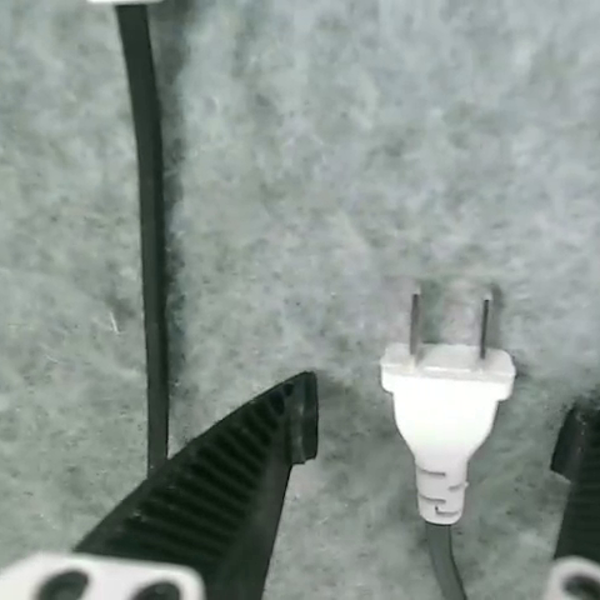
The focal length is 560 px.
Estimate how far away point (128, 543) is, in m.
0.080
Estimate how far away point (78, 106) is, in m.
0.099
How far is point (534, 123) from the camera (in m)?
0.089
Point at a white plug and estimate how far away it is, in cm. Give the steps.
Position in the image: (446, 388)
Edges: (381, 379), (492, 424)
Size in the image = √((492 − 381)² + (424 − 379)²) = 120 px
Real size ≈ 2.3 cm
Depth = focal length × real size / size in the image = 560 × 2.3 / 120 = 10.7 cm
